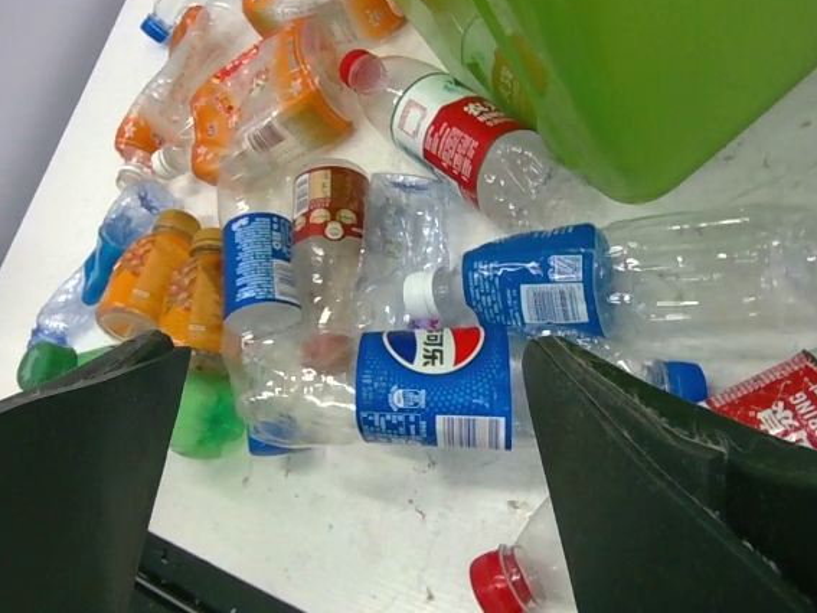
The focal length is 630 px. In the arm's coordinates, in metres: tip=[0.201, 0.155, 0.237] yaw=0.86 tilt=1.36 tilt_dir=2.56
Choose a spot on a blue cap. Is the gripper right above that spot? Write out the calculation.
Blue cap: at (685, 374)
Going straight down, the gripper lands at: (587, 466)
Gap right in the picture ~ 0.058 m
Gap up in the picture ~ 0.035 m
Picture right, in the arm's axes = (cos(yaw), sin(yaw)) = (cos(0.86), sin(0.86)) = (0.652, 0.758)
Picture up, in the arm's axes = (-sin(yaw), cos(yaw)) = (-0.758, 0.652)
Move = gap right * picture right + gap up * picture up = 0.058 * (0.652, 0.758) + 0.035 * (-0.758, 0.652) = (0.011, 0.067) m
Goal = tip + move = (0.201, 0.155) + (0.011, 0.067) = (0.212, 0.222) m
Distance to move = sqrt(0.011**2 + 0.067**2) = 0.068 m
Lined up (within 0.02 m)? 0.068 >= 0.02, so no
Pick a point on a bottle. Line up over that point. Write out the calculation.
Bottle: at (443, 123)
Going straight down, the gripper lands at: (587, 466)
Gap right in the picture ~ -0.043 m
Gap up in the picture ~ 0.203 m
Picture right, in the arm's axes = (cos(yaw), sin(yaw)) = (cos(0.86), sin(0.86)) = (0.652, 0.758)
Picture up, in the arm's axes = (-sin(yaw), cos(yaw)) = (-0.758, 0.652)
Move = gap right * picture right + gap up * picture up = -0.043 * (0.652, 0.758) + 0.203 * (-0.758, 0.652) = (-0.182, 0.100) m
Goal = tip + move = (0.201, 0.155) + (-0.182, 0.100) = (0.019, 0.255) m
Distance to move = sqrt((-0.182)**2 + 0.100**2) = 0.208 m
Lined up to begin with (within 0.02 m)? 0.208 >= 0.02, so no
